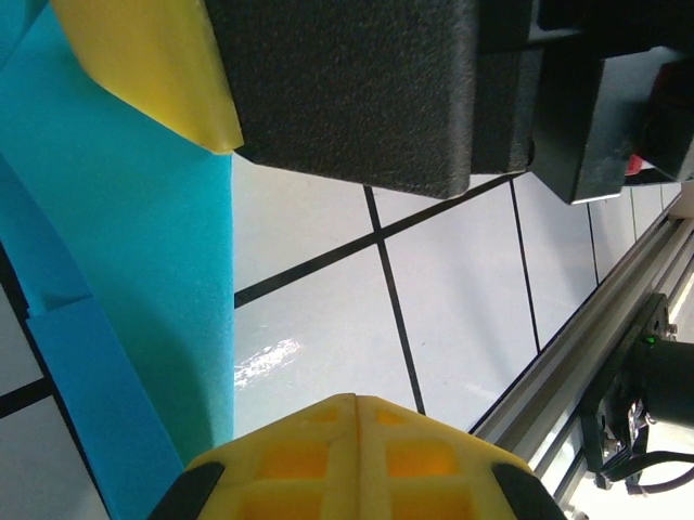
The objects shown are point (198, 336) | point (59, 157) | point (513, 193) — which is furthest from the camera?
point (513, 193)

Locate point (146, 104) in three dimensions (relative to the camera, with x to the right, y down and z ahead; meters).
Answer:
(-0.031, -0.025, 0.066)

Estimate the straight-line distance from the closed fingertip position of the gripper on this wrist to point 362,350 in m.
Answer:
0.052

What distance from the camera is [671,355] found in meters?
0.307

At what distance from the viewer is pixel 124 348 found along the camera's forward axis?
0.095 m

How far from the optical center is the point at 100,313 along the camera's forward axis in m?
0.091

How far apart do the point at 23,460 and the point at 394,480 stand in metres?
0.074

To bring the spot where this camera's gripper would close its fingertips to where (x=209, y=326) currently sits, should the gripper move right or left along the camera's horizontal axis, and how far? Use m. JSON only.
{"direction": "left", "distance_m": 0.036}

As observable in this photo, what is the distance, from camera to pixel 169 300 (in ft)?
0.332

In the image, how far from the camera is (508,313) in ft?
0.695

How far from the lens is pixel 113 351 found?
0.302 ft

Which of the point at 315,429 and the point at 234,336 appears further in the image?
the point at 234,336

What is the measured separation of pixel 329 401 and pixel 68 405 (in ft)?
0.175

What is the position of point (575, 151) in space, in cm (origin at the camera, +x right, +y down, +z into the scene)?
(3.7, -1.8, 6.8)

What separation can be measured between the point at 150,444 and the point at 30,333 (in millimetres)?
35

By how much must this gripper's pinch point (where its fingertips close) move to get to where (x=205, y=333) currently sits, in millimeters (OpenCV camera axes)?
(-36, -16, 14)

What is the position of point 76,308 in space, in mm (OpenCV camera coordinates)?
(-55, 9, 88)

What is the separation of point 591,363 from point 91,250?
1.011 ft

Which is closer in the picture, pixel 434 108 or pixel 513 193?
pixel 434 108

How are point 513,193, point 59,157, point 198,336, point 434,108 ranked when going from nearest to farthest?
point 434,108 < point 59,157 < point 198,336 < point 513,193

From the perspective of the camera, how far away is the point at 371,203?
0.148 metres

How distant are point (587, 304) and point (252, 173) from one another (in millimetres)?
257

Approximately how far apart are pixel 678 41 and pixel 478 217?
145 millimetres

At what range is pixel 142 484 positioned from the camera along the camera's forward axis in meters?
0.096

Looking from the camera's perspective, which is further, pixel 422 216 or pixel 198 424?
pixel 422 216

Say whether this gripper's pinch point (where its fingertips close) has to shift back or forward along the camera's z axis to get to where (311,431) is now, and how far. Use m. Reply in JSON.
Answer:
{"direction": "back", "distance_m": 0.020}

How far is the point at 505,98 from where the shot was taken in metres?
0.063
